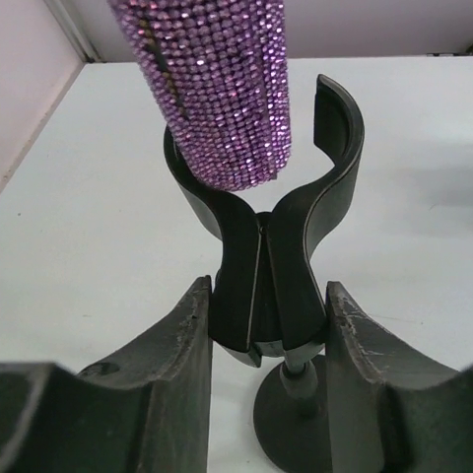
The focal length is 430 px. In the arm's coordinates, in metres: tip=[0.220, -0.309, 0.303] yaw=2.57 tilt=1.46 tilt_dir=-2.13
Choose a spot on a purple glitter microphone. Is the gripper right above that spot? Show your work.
Purple glitter microphone: at (208, 43)
Where the gripper would land: (275, 291)
Error right in the picture ≈ 0.001 m
Error up in the picture ≈ 0.020 m
Picture right, in the arm's axes = (cos(yaw), sin(yaw)) = (cos(2.57), sin(2.57)) = (-0.841, 0.541)
Picture up, in the arm's axes = (-sin(yaw), cos(yaw)) = (-0.541, -0.841)
Move = error right · picture right + error up · picture up = 0.001 · (-0.841, 0.541) + 0.020 · (-0.541, -0.841) = (-0.012, -0.016) m
Goal = tip + move = (0.220, -0.309) + (-0.012, -0.016) = (0.208, -0.325) m
Length of the move = √((-0.012)² + (-0.016)²) = 0.02000 m
Lined up (within 0.02 m)? 0.02000 ≥ 0.02, so no
